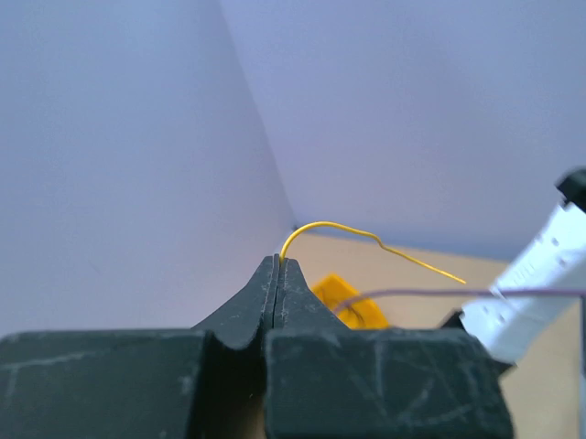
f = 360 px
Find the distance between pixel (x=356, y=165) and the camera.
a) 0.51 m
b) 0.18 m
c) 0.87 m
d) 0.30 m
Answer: c
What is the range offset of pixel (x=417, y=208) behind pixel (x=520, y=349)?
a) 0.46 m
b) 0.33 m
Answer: a
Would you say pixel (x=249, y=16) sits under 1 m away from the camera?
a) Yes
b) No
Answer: a
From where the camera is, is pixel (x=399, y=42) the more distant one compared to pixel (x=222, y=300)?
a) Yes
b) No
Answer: b
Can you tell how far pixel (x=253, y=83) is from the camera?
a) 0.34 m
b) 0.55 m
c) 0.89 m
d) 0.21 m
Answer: c
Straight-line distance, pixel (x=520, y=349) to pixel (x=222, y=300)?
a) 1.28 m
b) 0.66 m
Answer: b
